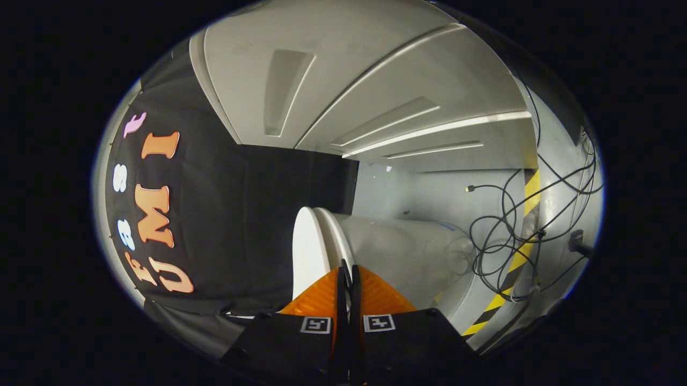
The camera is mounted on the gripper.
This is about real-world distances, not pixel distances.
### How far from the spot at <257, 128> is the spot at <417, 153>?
26.4 cm

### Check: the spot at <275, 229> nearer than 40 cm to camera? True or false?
false

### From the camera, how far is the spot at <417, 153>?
27.1 cm

